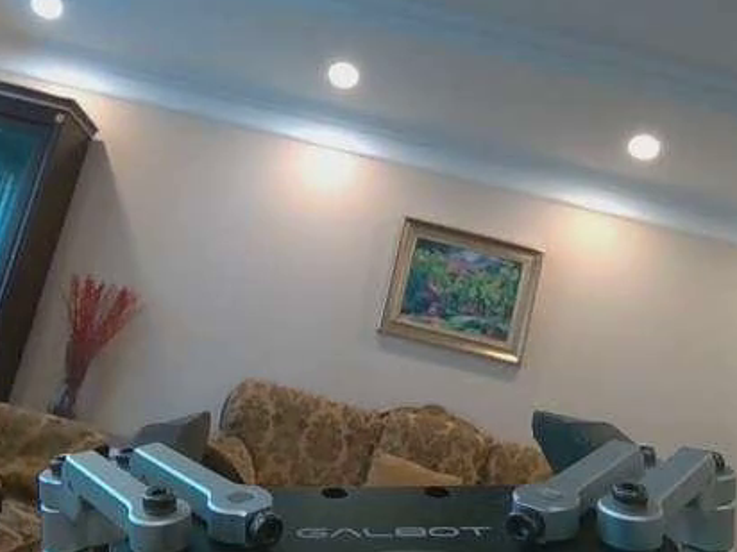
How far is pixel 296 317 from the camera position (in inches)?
149.58

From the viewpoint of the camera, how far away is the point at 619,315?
3955 mm

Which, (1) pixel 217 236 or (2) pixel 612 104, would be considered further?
(1) pixel 217 236

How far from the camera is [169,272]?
377.9cm

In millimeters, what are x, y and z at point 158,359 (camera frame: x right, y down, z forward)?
(-1107, 446, 3685)

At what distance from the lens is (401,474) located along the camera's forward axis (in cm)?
322.4

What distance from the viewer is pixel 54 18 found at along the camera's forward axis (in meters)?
3.62

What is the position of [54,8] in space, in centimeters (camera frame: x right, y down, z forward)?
(-159.5, -136.6, 348.3)

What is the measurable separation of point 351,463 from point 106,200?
1940mm

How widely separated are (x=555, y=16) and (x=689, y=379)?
215.9 cm

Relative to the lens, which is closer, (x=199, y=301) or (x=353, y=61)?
(x=353, y=61)

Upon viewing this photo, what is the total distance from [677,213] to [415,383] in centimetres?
178.7

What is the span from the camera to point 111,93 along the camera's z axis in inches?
154.73

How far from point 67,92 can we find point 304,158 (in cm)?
139.9

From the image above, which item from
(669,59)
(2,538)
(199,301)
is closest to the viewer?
(2,538)

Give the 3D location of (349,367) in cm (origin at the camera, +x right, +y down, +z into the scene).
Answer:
(-9.9, 48.8, 377.6)

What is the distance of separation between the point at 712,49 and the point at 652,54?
232mm

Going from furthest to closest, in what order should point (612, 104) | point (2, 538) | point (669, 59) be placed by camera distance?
1. point (612, 104)
2. point (669, 59)
3. point (2, 538)

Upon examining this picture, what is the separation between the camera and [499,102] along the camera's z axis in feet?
11.62

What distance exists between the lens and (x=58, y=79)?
154.13 inches

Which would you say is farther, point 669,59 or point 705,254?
point 705,254

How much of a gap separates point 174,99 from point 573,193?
2328mm

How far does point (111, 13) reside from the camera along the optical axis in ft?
11.32
